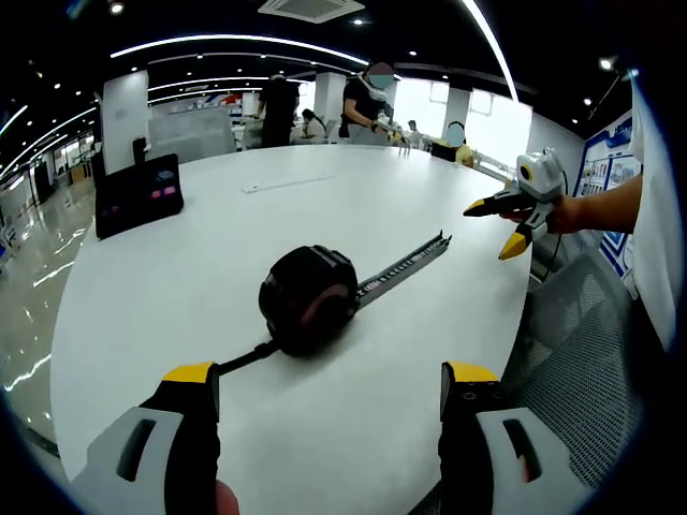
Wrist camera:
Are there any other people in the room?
Yes, several people are in the background.
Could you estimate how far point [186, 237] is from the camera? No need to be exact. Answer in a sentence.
I'd say 329mm.
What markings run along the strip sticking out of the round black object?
Ruler-like numbers and lines
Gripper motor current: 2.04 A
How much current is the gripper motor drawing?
2.04 A
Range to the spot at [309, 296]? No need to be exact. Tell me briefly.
Maybe 158mm.
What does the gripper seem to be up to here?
Handling a tape measure
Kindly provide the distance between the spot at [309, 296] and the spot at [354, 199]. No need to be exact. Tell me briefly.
Looks like 410mm.
